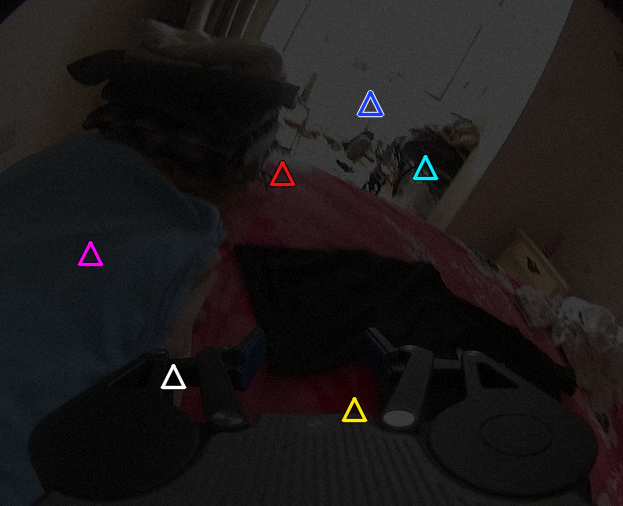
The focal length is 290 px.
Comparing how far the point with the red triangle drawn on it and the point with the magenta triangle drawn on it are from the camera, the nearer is the point with the magenta triangle drawn on it.
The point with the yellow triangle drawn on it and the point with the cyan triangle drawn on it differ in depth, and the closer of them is the point with the yellow triangle drawn on it.
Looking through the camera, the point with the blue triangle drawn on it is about 274 cm away.
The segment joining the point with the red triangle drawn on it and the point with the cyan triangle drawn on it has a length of 167 cm.
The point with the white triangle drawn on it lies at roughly 9 cm from the camera.
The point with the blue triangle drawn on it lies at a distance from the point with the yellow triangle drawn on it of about 318 cm.
